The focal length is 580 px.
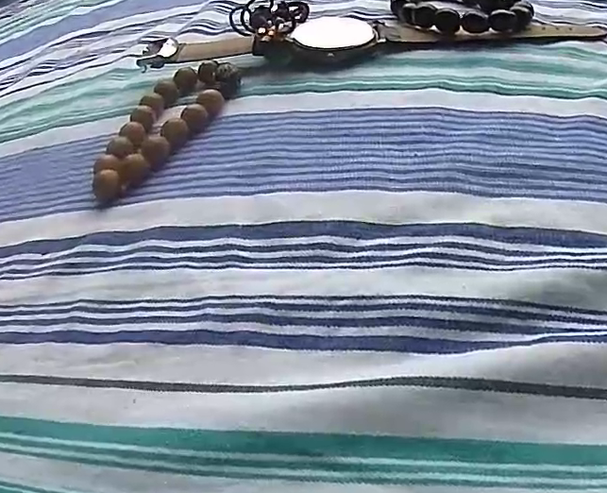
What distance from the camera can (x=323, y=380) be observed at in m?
0.14

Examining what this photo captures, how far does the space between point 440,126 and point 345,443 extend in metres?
0.13

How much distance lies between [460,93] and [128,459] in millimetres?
176

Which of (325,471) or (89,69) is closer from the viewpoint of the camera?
(325,471)

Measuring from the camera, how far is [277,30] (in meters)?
0.26

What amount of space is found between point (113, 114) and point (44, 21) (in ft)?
0.88

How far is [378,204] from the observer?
17.9 centimetres

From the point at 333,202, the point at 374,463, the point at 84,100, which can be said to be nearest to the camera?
the point at 374,463

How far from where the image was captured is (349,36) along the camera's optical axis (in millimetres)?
255

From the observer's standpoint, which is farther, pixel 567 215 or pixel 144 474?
pixel 567 215

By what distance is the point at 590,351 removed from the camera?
12.7 centimetres

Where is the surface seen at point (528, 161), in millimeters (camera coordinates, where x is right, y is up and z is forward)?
(72, 31, 182)

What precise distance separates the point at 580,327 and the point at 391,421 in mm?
55

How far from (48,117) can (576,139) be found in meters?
0.26

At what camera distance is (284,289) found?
16.1cm

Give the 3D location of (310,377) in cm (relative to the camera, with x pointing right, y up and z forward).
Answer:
(0.1, -3.2, 14.1)

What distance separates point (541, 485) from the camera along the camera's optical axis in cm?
10.7

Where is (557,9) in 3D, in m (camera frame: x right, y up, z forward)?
(0.123, 0.135, 0.273)

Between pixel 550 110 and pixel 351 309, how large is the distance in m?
0.12

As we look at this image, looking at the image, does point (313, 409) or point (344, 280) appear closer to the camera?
point (313, 409)

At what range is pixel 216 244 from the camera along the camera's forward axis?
18.2 centimetres

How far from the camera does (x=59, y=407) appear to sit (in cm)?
15.3

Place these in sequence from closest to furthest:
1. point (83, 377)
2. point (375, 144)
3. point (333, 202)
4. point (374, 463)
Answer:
point (374, 463)
point (83, 377)
point (333, 202)
point (375, 144)
